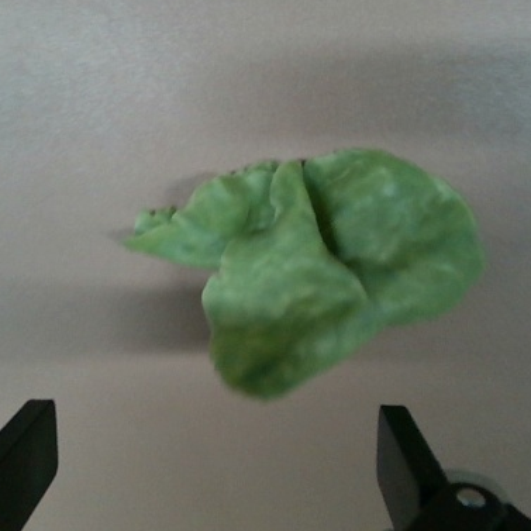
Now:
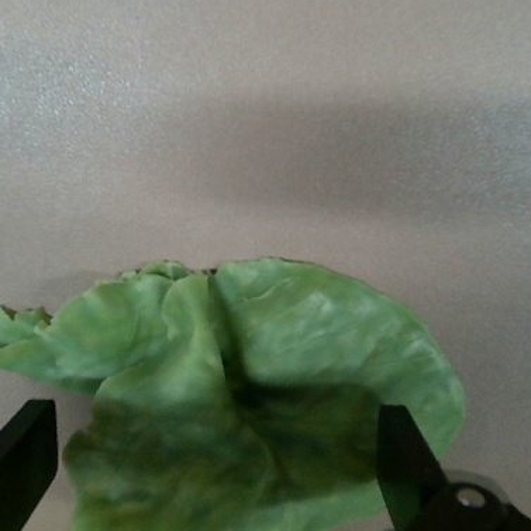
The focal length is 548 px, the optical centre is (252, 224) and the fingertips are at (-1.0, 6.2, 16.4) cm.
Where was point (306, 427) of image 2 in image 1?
[382, 267]
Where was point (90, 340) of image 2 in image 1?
[215, 219]
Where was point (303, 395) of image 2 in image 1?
[377, 246]
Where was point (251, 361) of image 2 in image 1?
[336, 225]
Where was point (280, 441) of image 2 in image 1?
[363, 275]
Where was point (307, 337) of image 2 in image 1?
[378, 200]
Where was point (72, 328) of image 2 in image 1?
[201, 212]
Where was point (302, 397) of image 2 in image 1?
[376, 247]
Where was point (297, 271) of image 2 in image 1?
[365, 154]
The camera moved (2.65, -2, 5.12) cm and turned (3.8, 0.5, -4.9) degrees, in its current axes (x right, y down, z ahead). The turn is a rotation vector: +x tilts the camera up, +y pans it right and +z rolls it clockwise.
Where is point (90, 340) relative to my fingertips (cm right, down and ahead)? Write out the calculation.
Same point in image 1: (215, 219)
Lens distortion: small
With the camera's turn undone = (215, 219) rotated by (-3.8, -0.5, 4.9) degrees = (209, 252)
Disparity in x = 209 - 90 = 119 px
Pixels from centre = 209 - 252 = -43 px
Depth = (focal length · move right - pixels from centre · move ahead) / disparity = (548 · 2.65 - (-43) · 5.12) / 119 = (1452.2 - (-220.16)) / 119 = 1672.36 / 119 = 14.1 cm
Right of the camera = (x - centre x) · depth / focal length = (90 - 252) · 14.1 / 548 = -4.2 cm
Down from the camera = (y - centre y) · depth / focal length = (340 - 224) · 14.1 / 548 = 3.0 cm
From the fingertips = (right, down, depth) - fingertips = (-4.2, 3.0, 14.1) - (-1.0, 6.2, 16.4) = (-3.2, -3.2, -2.3) cm
Is that point where the fingertips would close? no
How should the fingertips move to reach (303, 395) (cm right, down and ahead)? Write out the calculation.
Same point in image 1: (377, 246)
Lens distortion: small
With the camera's turn undone = (377, 246) rotated by (-3.8, -0.5, 4.9) degrees = (369, 293)
Disparity in y = 293 - 395 = -102 px
Pixels from centre = 293 - 224 = 69 px
Depth = (focal length · move down - pixels from centre · move ahead) / disparity = (548 · (-2) - 69 · 5.12) / (-102) = (-1096 - 353.28) / (-102) = -1449.28 / (-102) = 14.2 cm
Right of the camera = (x - centre x) · depth / focal length = (303 - 252) · 14.2 / 548 = 1.3 cm
Down from the camera = (y - centre y) · depth / focal length = (395 - 224) · 14.2 / 548 = 4.4 cm
From the fingertips = (right, down, depth) - fingertips = (1.3, 4.4, 14.2) - (-1.0, 6.2, 16.4) = (2.3, -1.8, -2.2) cm
Is that point where the fingertips would close? no
